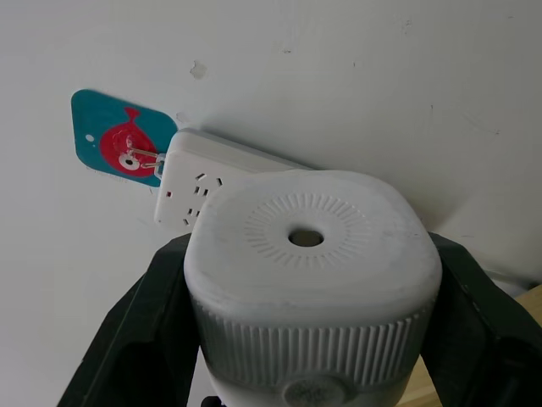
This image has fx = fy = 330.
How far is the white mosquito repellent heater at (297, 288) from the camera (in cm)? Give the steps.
Physical size ≈ 4.9 cm
Edges: (189, 288), (438, 288)
Apparent size = 438 - 189 = 249 px
Distance from the camera = focal length * physical size / apparent size = 330 * 4.9 / 249 = 6.5 cm
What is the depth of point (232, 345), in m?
0.065
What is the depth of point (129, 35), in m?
0.193
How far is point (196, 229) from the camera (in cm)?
7.7
